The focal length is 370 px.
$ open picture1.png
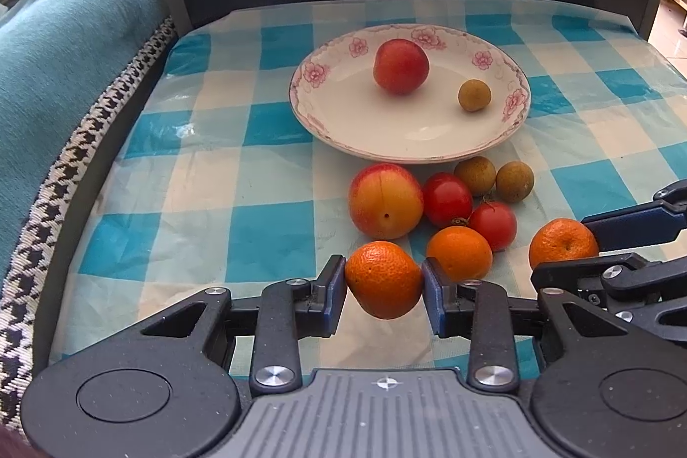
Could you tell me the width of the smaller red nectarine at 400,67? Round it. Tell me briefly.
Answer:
5 centimetres or so.
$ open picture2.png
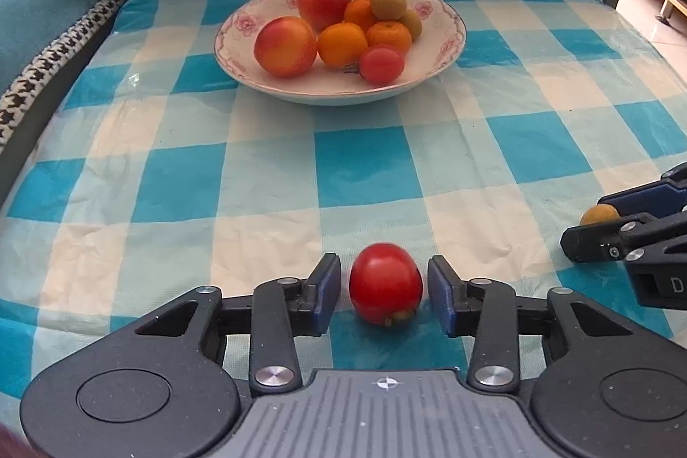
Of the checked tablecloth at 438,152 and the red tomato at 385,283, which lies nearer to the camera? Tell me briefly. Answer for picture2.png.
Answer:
The nearer one is the red tomato.
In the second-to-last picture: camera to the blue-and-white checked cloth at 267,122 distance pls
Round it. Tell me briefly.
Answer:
It's roughly 30 centimetres from the lens.
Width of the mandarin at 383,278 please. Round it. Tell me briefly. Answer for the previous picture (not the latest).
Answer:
About 3 centimetres across.
